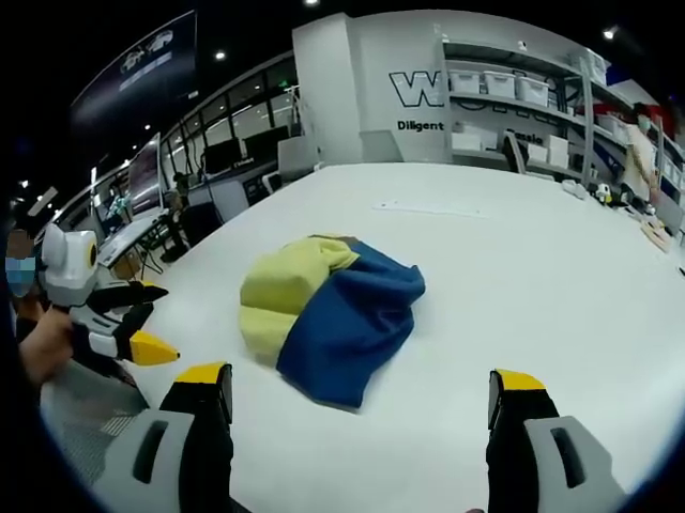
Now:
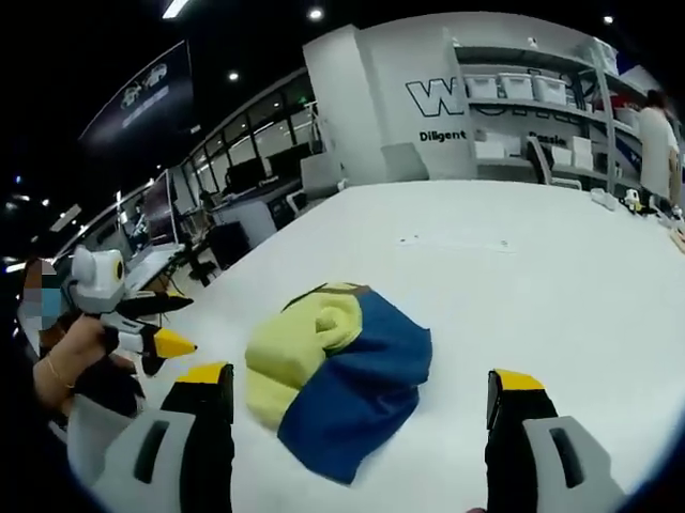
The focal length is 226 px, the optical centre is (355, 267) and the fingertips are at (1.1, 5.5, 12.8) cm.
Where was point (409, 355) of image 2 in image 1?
[403, 278]
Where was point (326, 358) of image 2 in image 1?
[329, 275]
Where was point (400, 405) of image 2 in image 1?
[399, 324]
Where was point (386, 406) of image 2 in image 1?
[387, 323]
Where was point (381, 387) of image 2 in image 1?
[381, 302]
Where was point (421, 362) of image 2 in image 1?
[415, 284]
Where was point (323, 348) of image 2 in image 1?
[328, 265]
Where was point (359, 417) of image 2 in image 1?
[361, 335]
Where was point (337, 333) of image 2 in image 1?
[338, 255]
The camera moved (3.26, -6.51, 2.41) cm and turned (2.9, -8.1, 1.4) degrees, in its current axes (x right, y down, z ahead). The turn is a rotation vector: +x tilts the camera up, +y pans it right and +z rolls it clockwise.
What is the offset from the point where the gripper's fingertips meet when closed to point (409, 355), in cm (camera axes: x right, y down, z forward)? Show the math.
In image 1: (403, 278)
Lens distortion: too large to triangulate
Estimated depth ≈ 20.5 cm
Right of the camera ≈ 5.3 cm
Down from the camera ≈ 8.7 cm
From the fingertips = (right, down, depth) - fingertips = (5.3, 8.7, 20.5) - (1.1, 5.5, 12.8) = (4.2, 3.2, 7.7) cm
Is that point where the fingertips would close? no
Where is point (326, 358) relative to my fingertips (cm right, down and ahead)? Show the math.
In image 1: (329, 275)
Lens distortion: too large to triangulate
Estimated depth ≈ 19.3 cm
Right of the camera ≈ -2.6 cm
Down from the camera ≈ 8.4 cm
From the fingertips = (right, down, depth) - fingertips = (-2.6, 8.4, 19.3) - (1.1, 5.5, 12.8) = (-3.7, 2.9, 6.5) cm
Is that point where the fingertips would close? no
